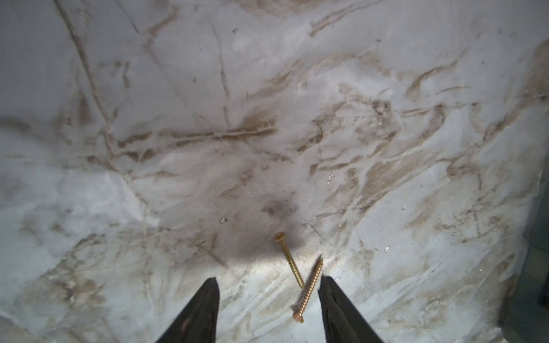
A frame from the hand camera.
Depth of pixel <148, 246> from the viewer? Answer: 10.6 cm
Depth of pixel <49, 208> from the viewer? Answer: 9.7 cm
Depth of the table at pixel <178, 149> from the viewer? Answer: 9.9 cm
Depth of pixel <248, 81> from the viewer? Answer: 9.7 cm
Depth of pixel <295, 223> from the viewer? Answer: 11.3 cm
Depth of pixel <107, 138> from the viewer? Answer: 9.4 cm
